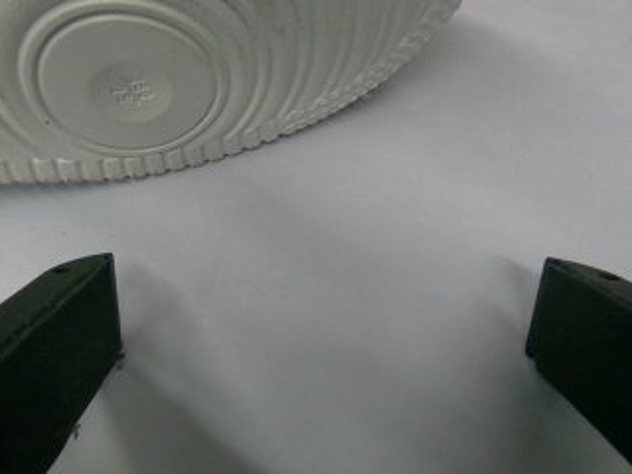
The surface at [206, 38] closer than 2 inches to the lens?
No
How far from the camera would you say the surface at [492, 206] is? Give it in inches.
Approximately 4.7 inches
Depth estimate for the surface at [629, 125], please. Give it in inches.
Approximately 5.4 inches
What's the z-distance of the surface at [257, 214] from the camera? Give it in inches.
Approximately 4.5 inches
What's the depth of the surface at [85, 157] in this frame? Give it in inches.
Approximately 4.0 inches
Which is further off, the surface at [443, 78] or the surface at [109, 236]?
The surface at [443, 78]
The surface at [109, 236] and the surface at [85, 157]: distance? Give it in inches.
Approximately 0.8 inches
